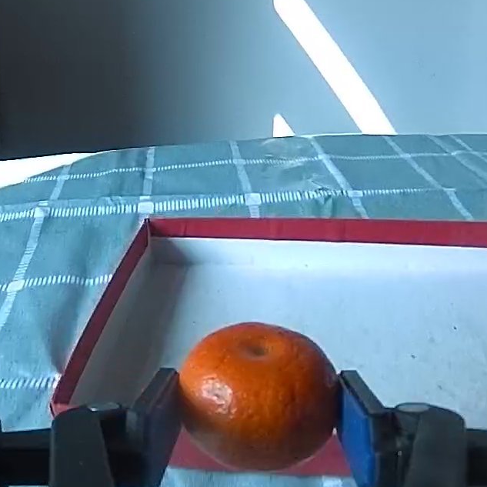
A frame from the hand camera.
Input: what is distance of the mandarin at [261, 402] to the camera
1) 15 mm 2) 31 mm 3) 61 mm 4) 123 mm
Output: 4
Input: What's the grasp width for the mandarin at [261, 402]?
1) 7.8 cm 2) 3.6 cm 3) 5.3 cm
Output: 2
